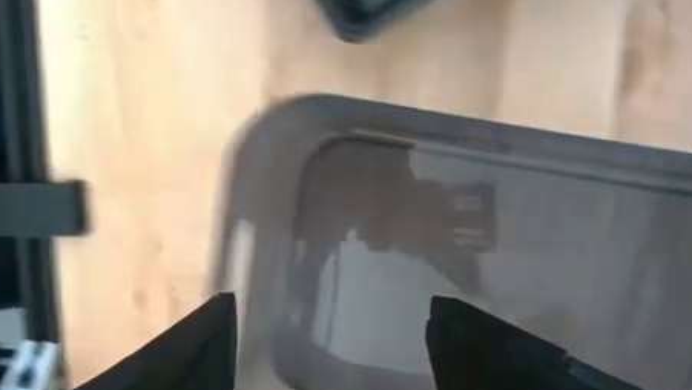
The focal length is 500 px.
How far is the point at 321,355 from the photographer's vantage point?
0.719 ft

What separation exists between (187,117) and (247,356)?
0.111 metres

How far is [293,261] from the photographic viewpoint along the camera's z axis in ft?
0.706

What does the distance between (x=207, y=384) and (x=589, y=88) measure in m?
0.185

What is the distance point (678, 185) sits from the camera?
20.5cm

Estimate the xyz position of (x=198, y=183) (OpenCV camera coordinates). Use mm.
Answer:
(-65, -5, 214)

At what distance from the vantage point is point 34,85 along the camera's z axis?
0.210m

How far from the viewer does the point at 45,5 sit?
0.207 m

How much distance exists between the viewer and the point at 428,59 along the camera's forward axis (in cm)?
20.4

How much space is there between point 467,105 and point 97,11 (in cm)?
16.0

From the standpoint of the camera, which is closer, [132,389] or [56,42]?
[132,389]

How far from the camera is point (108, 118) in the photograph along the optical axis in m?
0.212

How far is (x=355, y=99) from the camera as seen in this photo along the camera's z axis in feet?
0.679

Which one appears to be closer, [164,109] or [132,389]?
[132,389]

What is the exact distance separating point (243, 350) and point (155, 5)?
15.6 centimetres

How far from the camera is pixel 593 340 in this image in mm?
213

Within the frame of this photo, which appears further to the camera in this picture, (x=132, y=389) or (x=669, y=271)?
(x=669, y=271)

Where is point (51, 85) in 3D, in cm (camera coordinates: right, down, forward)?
(-13.1, -4.9, 21.1)

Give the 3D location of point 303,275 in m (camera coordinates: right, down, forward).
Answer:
(-0.019, 0.035, 0.216)

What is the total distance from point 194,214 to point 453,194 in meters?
0.112

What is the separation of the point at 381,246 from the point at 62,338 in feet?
0.527
